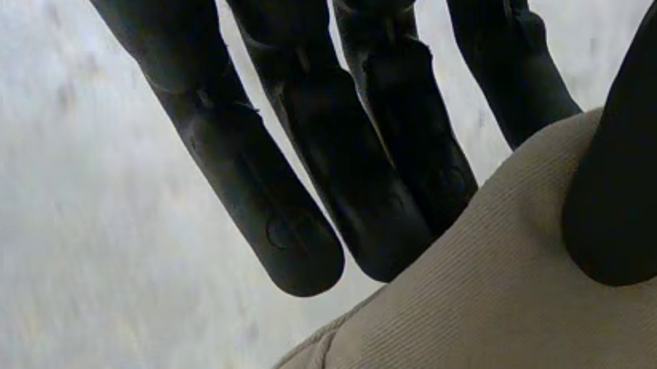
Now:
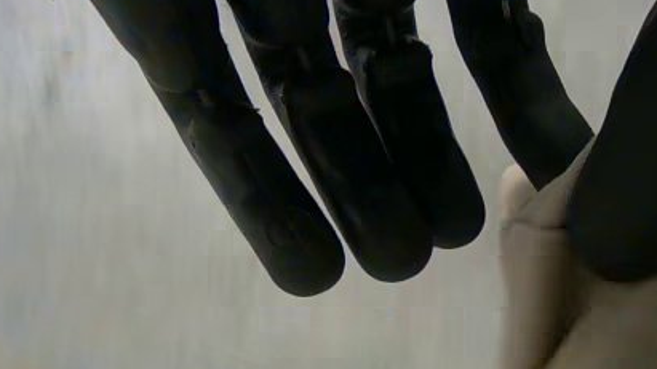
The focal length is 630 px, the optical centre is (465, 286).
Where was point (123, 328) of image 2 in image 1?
[64, 339]
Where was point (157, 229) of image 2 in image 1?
[123, 260]
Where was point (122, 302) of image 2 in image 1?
[70, 316]
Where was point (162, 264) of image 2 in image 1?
[116, 292]
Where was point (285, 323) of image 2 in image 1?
out of view
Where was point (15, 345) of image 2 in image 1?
out of view
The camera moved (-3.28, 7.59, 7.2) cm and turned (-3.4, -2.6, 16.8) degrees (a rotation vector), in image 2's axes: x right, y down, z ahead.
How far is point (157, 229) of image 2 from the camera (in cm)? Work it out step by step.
Match in image 1: (123, 260)
Lens distortion: small
Corrected for the turn = (123, 260) rotated by (3.4, 2.6, -16.8) degrees = (160, 318)
Disparity in y = 318 - 229 = 89 px
Pixels from centre = 318 - 286 = 32 px
Depth = (focal length * move down - pixels from centre * move ahead) / disparity = (630 * 7.59 - 32 * 7.2) / 89 = (4781.7 - 230.4) / 89 = 4551.3 / 89 = 51.1 cm
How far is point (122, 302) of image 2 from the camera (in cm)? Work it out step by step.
Match in image 1: (70, 316)
Lens distortion: small
Corrected for the turn = (70, 316) rotated by (3.4, 2.6, -16.8) degrees = (130, 384)
Disparity in y = 384 - 302 = 82 px
Pixels from centre = 384 - 286 = 98 px
Depth = (focal length * move down - pixels from centre * move ahead) / disparity = (630 * 7.59 - 98 * 7.2) / 82 = (4781.7 - 705.6) / 82 = 4076.1 / 82 = 49.7 cm
